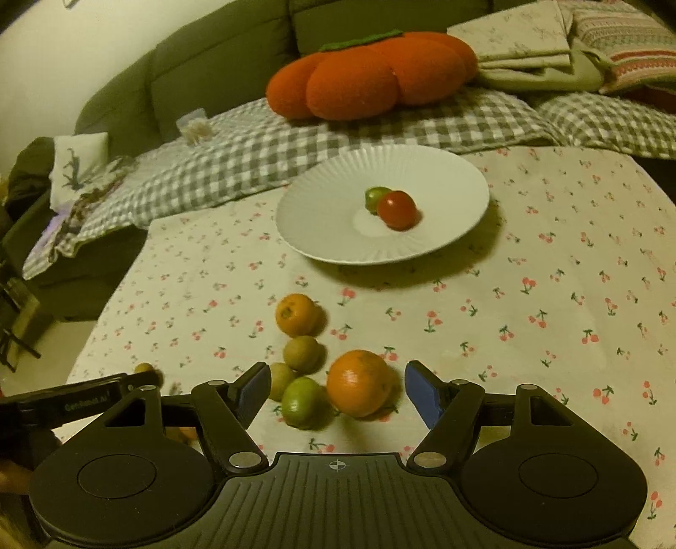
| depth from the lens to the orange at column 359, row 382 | 17.9 centimeters. |
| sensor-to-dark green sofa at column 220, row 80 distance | 78.8 centimeters. |
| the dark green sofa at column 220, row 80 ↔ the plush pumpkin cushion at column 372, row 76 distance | 72.8 centimeters. |
